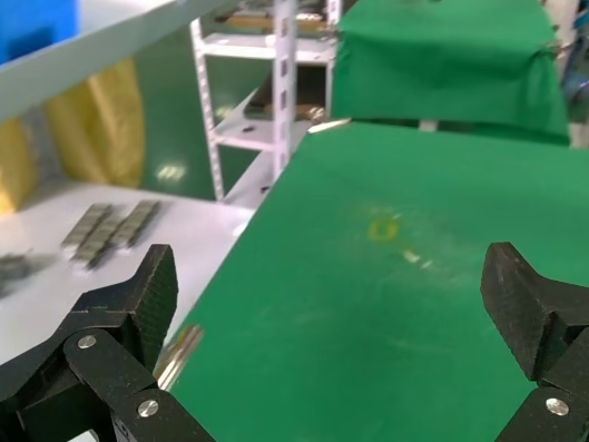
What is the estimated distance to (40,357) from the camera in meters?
0.104

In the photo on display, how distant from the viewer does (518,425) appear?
8.1 cm

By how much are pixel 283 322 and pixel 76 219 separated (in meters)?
0.483

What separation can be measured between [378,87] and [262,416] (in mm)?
1167

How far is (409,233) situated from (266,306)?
20.8 cm

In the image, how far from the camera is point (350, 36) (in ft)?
4.375

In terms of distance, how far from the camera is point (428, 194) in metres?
0.656

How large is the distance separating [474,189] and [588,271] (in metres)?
0.180

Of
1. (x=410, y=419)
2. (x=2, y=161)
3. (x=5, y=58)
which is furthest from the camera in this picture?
(x=2, y=161)

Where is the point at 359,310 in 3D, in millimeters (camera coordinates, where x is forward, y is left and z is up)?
(493, -66, -91)

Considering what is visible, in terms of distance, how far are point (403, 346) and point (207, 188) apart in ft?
5.809

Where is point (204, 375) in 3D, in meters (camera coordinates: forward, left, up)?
(0.429, 0.080, -0.138)

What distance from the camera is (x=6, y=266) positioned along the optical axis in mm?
681

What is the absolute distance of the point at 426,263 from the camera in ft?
1.803

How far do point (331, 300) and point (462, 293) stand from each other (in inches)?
5.54

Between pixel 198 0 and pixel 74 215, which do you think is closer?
pixel 198 0

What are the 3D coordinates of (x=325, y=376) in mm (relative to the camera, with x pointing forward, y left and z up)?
(430, -28, -139)

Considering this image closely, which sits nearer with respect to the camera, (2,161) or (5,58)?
(5,58)

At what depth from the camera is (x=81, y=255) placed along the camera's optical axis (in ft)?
2.296

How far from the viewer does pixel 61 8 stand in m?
0.266

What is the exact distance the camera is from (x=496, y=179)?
0.685 meters

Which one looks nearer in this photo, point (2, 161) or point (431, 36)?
point (2, 161)

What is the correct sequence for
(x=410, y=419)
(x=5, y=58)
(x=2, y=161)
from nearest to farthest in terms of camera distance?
(x=5, y=58), (x=410, y=419), (x=2, y=161)
